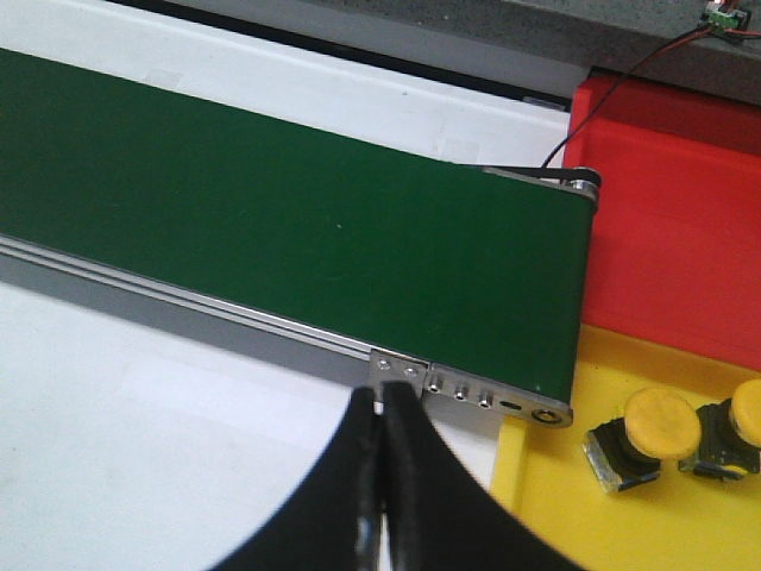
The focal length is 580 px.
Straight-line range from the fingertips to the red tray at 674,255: 40.8 cm.
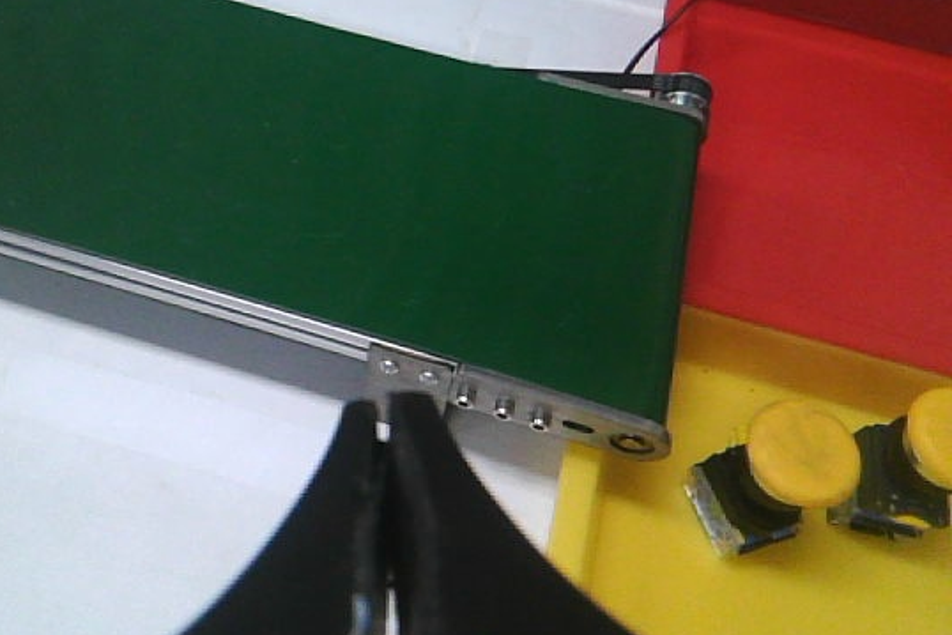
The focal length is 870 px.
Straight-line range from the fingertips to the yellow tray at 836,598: 31.3 cm.
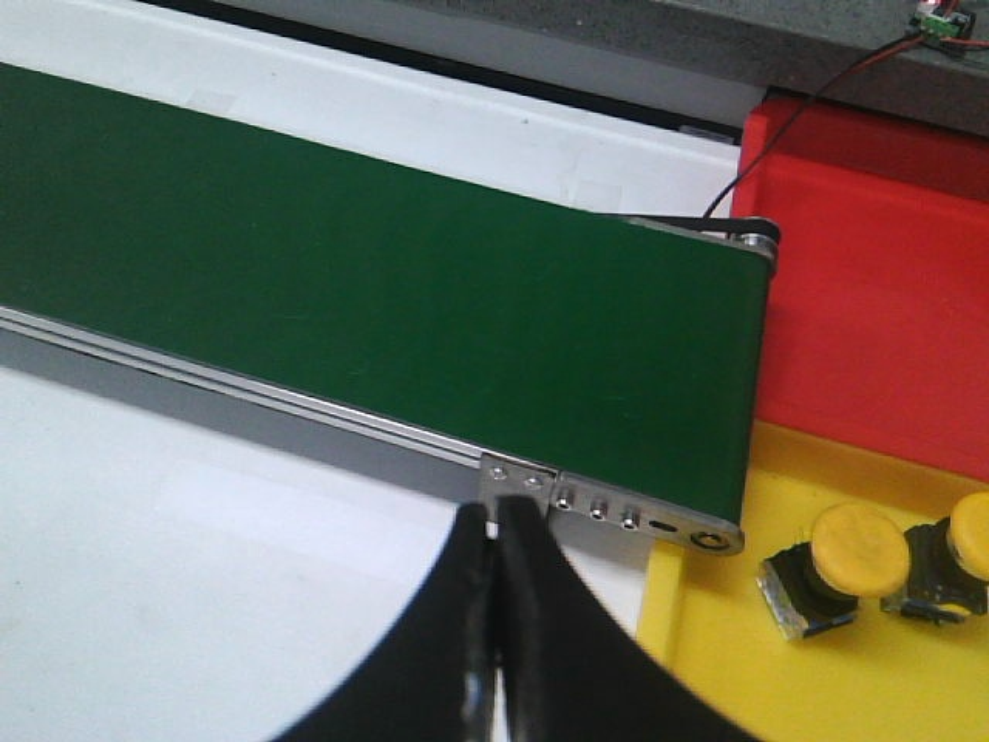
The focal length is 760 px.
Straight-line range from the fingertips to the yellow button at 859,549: 24.0 cm.
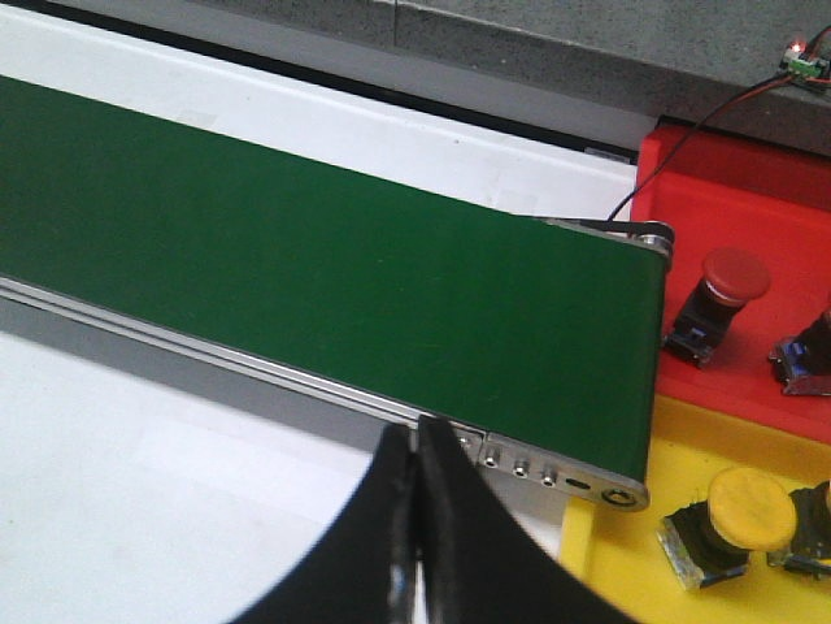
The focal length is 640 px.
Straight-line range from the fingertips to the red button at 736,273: 31.4 cm.
